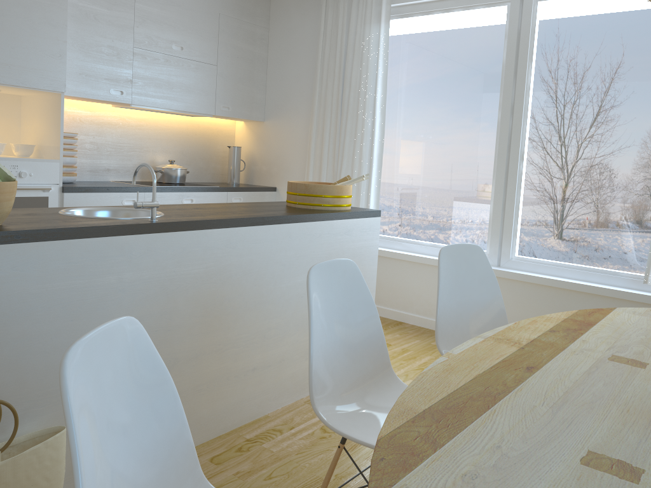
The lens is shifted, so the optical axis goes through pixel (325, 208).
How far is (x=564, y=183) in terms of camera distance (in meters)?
3.73

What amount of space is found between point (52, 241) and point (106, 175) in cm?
288

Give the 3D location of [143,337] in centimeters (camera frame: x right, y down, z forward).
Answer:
(-36, 26, 111)

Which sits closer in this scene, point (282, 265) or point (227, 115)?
point (282, 265)

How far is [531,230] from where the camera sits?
3.87 metres

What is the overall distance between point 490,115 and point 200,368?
2745 mm

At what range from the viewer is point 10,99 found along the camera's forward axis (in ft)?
12.7

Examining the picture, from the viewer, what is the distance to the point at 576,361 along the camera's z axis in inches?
58.7

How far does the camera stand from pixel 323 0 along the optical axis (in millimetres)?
4712

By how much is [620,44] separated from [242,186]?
3069 millimetres

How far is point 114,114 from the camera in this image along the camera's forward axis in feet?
14.7

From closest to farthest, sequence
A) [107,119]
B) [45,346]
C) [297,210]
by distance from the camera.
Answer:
[45,346] → [297,210] → [107,119]

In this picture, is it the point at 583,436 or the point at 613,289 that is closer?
the point at 583,436

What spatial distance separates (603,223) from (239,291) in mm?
2439

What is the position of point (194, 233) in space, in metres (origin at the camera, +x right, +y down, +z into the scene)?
(-0.52, 0.10, 2.22)

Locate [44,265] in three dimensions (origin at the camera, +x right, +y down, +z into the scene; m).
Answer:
(-0.88, 0.18, 1.77)

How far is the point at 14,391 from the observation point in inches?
68.3

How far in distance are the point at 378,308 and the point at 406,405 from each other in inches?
135

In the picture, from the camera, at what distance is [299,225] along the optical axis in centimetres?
273

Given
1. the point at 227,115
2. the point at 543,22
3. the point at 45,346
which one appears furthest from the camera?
the point at 227,115

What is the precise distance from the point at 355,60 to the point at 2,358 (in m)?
3.49

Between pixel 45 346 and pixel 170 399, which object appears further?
pixel 45 346

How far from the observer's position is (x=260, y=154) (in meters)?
5.32
